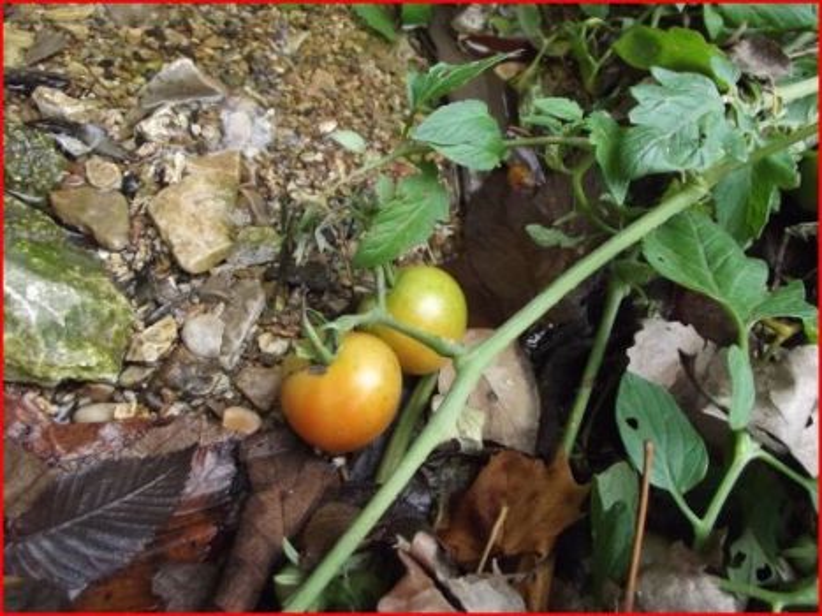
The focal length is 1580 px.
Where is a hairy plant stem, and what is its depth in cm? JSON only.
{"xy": [594, 363], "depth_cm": 43.6}
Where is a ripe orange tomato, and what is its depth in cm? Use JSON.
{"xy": [344, 395], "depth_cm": 40.9}
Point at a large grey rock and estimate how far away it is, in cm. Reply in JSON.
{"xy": [196, 219], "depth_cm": 45.1}
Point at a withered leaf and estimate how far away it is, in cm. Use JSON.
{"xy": [95, 520], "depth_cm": 39.8}
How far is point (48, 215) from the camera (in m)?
0.442
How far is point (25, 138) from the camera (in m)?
0.446
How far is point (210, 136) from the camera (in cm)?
47.0
